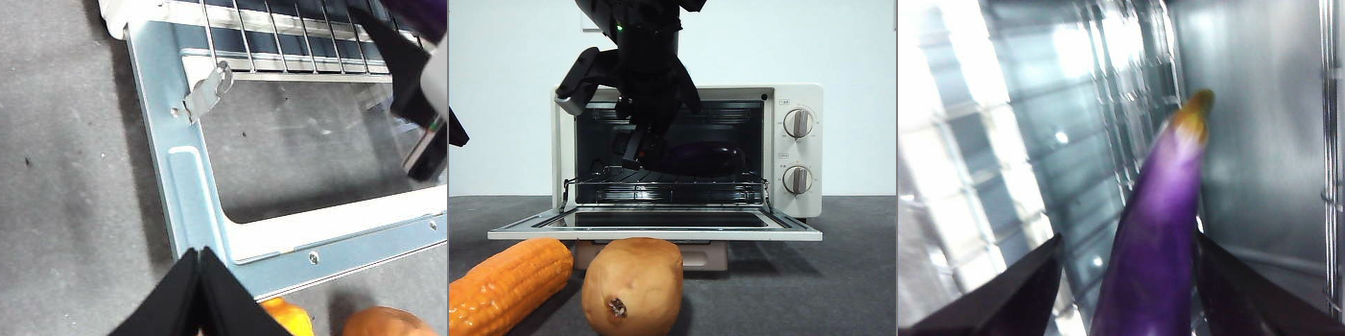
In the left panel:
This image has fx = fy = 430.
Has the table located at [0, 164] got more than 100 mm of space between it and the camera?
Yes
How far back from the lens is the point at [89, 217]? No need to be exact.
24 cm
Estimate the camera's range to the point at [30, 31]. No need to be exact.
25 cm
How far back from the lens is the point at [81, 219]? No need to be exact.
23 cm
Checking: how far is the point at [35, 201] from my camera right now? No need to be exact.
22 cm
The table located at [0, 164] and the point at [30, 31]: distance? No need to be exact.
8 cm
